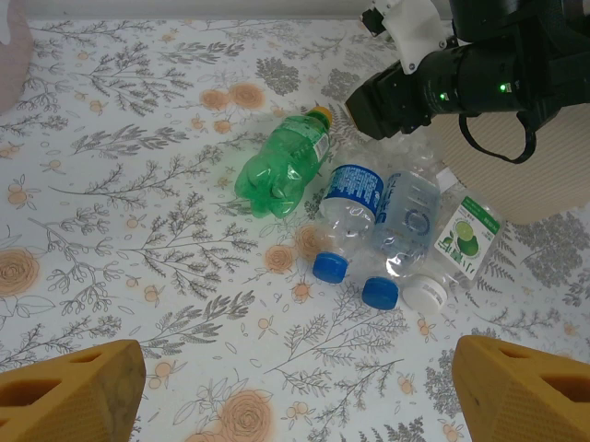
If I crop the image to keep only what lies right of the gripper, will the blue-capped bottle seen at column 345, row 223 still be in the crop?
Yes.
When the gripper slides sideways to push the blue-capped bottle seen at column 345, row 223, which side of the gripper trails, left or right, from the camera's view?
Left.
